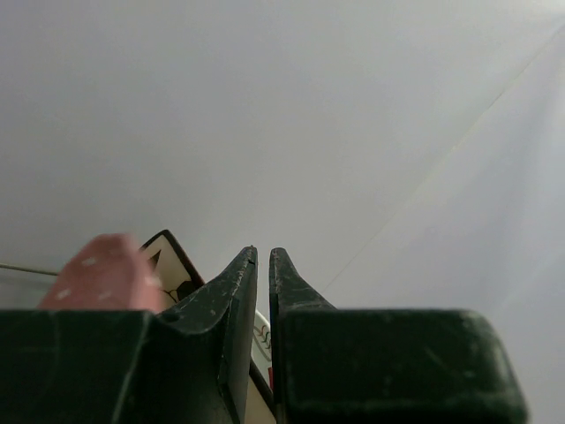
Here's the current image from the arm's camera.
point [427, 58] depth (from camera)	0.465 metres
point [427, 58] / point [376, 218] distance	0.299 metres
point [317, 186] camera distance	0.486 metres
